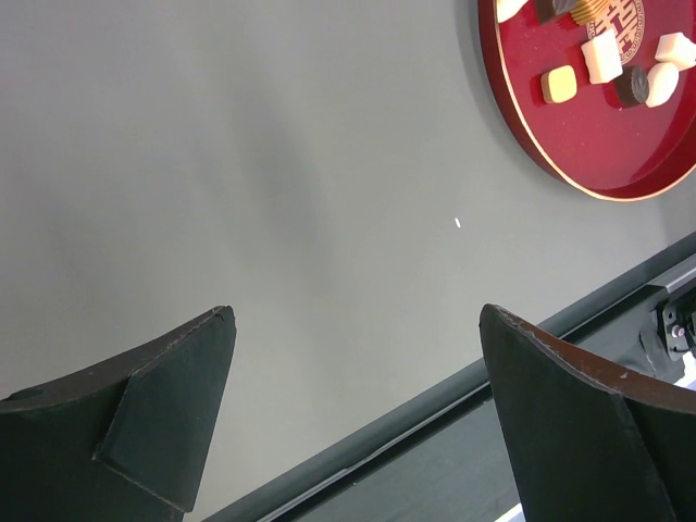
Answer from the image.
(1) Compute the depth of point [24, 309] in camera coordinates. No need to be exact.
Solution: 0.23 metres.
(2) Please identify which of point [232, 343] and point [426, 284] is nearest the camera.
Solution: Point [232, 343].
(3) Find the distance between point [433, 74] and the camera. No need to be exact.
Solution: 0.30 metres.
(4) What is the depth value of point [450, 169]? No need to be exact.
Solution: 0.32 metres.
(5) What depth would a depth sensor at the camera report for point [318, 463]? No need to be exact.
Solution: 0.32 metres.
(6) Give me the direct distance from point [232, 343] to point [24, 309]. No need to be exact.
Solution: 0.16 metres.
